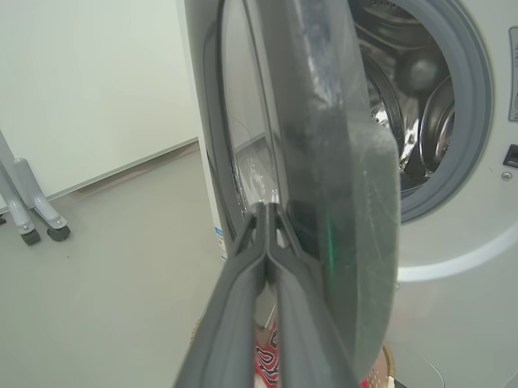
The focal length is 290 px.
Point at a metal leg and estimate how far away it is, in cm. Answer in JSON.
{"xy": [57, 231], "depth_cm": 88.1}
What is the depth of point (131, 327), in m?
0.592
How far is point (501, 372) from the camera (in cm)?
33.3
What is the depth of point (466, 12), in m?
0.231
